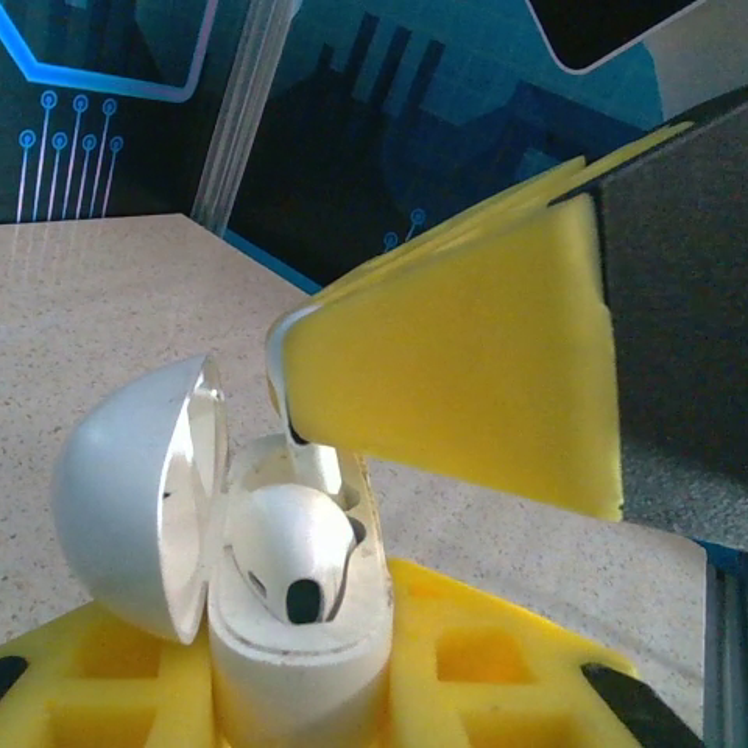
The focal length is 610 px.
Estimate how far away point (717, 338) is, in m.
0.07
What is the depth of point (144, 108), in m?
0.68
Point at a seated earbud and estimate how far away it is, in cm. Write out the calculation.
Pixel: (290, 533)
Opposite edges: (293, 485), (293, 622)
Size in pixels = 622 - 485 = 137 px
Physical size: about 1.5 cm
Depth = focal length * physical size / size in pixels = 610 * 1.5 / 137 = 6.7 cm
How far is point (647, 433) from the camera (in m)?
0.06
